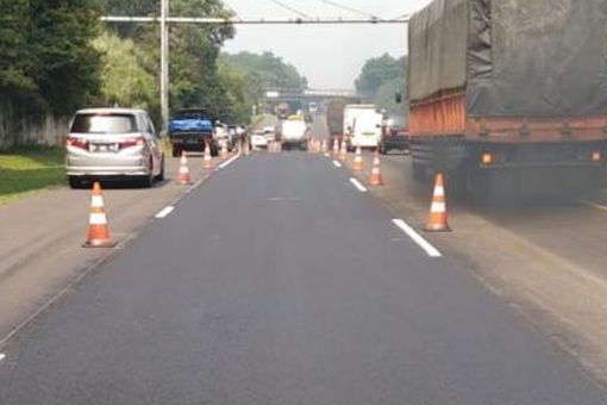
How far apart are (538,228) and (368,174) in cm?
1623

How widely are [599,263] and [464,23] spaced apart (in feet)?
27.0

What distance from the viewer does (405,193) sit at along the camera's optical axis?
79.6ft

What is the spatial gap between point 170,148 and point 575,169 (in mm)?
35149

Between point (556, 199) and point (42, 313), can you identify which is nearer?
point (42, 313)

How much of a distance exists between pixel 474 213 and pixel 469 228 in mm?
2408

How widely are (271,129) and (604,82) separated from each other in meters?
58.2

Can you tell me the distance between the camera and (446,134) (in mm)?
22208

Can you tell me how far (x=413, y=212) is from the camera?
1945cm

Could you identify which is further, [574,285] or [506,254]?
[506,254]

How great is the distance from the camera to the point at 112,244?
14414 mm

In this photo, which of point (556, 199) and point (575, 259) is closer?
point (575, 259)

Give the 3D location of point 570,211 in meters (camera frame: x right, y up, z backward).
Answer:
(4.75, -0.16, -19.32)

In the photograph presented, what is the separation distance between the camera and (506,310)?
9599 millimetres

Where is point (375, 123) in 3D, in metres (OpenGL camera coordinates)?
(3.63, 3.96, -54.88)

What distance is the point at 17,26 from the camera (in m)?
39.6

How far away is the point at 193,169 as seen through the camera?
35844mm

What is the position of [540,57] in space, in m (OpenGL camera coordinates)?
(4.19, 2.55, -19.27)

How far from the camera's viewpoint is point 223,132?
5701 centimetres

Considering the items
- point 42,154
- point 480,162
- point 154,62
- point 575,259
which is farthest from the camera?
point 154,62

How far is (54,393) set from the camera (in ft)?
22.0

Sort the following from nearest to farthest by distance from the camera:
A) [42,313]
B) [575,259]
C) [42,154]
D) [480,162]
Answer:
1. [42,313]
2. [575,259]
3. [480,162]
4. [42,154]

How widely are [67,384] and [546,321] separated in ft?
13.6
